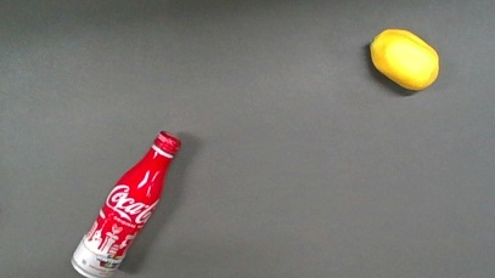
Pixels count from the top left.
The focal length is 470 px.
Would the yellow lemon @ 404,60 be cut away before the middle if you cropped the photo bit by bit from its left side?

No.

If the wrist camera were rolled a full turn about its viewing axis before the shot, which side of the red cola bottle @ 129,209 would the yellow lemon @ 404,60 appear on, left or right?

Right.

